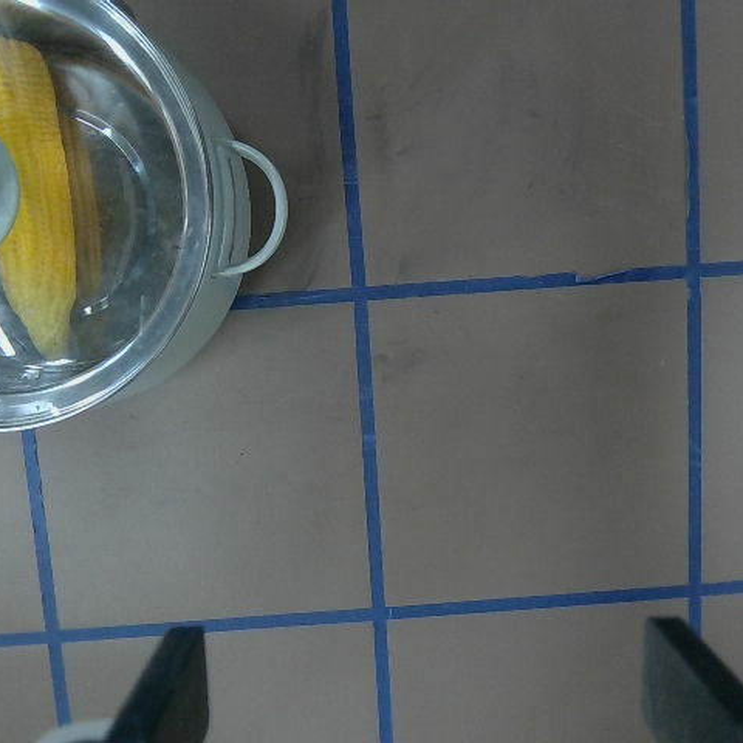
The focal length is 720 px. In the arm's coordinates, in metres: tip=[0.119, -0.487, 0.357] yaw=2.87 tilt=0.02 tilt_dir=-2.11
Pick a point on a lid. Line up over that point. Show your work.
Lid: pixel (130, 279)
Going straight down, the gripper lands at: (382, 415)
Gap right in the image ≈ -0.148 m
Gap up in the image ≈ 0.097 m
Image right, in the arm's axes = (cos(yaw), sin(yaw)) = (cos(2.87), sin(2.87)) = (-0.963, 0.268)
Image up, in the arm's axes = (-sin(yaw), cos(yaw)) = (-0.268, -0.963)
Move = gap right * image right + gap up * image up = -0.148 * (-0.963, 0.268) + 0.097 * (-0.268, -0.963) = (0.117, -0.133) m
Goal = tip + move = (0.119, -0.487) + (0.117, -0.133) = (0.236, -0.620) m
Length of the move = sqrt(0.117^2 + (-0.133)^2) = 0.177 m
Lined up before the move (within 0.02 m)? 0.177 >= 0.02, so no
